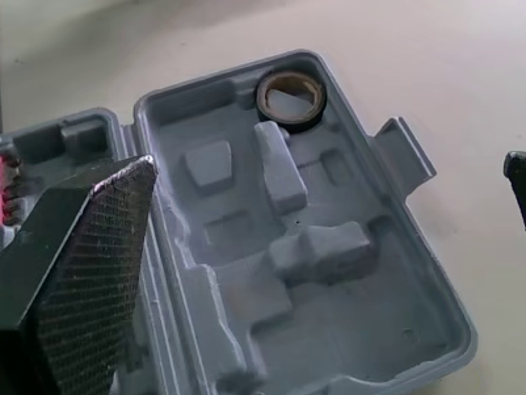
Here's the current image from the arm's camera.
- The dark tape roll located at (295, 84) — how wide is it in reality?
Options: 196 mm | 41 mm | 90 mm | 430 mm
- 41 mm
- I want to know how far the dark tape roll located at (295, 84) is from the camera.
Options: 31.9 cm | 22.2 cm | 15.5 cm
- 31.9 cm
